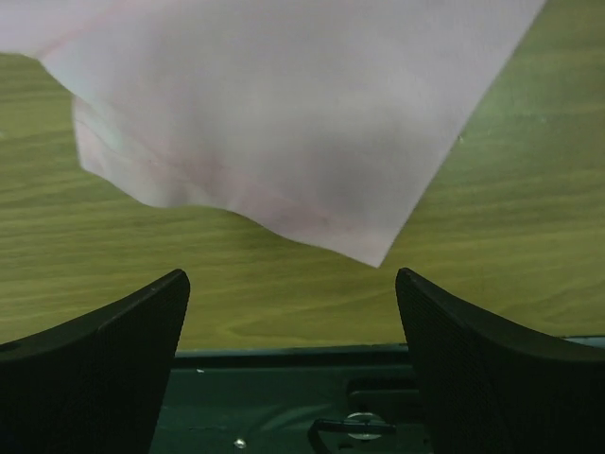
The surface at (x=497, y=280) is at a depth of 185 mm.
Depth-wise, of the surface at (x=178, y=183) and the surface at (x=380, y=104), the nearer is the surface at (x=380, y=104).
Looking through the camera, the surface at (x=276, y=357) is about 229 mm away.
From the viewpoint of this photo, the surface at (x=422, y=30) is 130 mm away.
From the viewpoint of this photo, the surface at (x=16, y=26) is 139 mm away.
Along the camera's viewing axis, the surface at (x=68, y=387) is 74 mm out.
